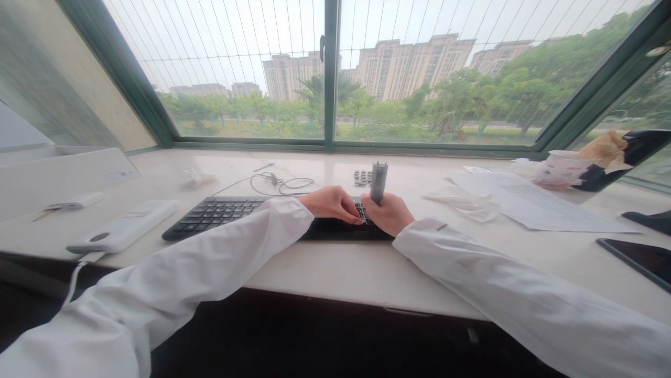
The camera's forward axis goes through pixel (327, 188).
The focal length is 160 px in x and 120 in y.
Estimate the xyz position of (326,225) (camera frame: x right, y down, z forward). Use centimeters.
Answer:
(-0.1, 8.9, 29.6)

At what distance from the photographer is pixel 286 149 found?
84.9 centimetres

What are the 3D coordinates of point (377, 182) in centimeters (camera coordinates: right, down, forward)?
(8.1, -1.2, 26.1)

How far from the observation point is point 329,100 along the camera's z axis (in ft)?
2.160

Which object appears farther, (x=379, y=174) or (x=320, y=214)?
(x=320, y=214)

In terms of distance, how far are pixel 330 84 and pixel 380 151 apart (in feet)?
1.379

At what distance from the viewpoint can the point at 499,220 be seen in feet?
1.094

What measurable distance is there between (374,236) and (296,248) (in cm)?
14.1

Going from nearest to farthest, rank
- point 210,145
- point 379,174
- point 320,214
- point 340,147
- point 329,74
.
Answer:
1. point 379,174
2. point 320,214
3. point 329,74
4. point 340,147
5. point 210,145

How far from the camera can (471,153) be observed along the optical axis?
30.15 inches

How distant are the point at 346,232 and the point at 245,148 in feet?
2.848

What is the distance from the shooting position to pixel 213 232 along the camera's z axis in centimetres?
21.8

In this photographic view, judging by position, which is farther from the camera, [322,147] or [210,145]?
[210,145]

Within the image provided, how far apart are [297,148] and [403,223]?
72.5cm

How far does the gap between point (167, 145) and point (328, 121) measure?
100.5cm

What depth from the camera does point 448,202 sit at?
1.238 feet

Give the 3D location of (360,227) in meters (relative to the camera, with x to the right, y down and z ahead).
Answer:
(0.063, 0.096, 0.300)

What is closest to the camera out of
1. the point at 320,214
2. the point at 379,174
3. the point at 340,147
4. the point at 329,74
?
the point at 379,174

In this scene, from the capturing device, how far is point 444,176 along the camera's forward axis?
54.0 cm

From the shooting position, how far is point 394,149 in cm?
79.9

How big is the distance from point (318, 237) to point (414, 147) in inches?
29.69

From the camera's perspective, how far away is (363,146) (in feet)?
2.570
